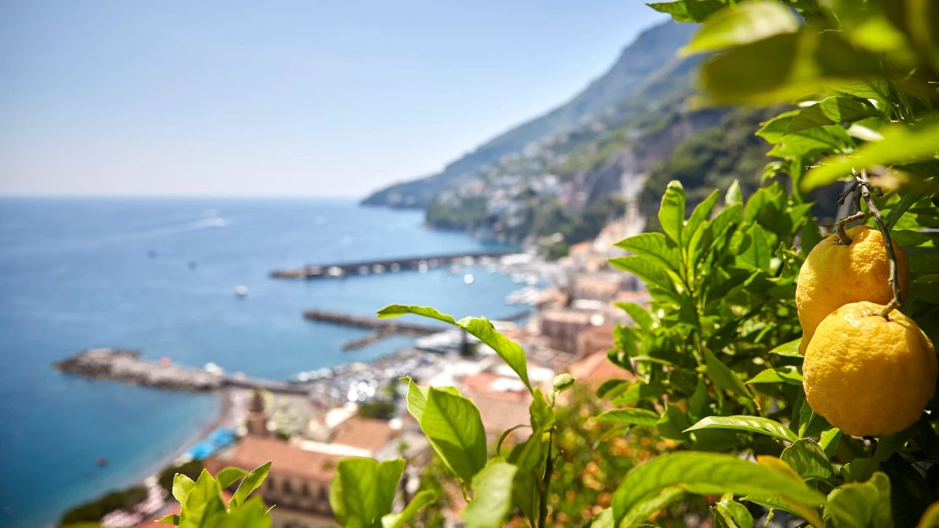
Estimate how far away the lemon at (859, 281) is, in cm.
37.9
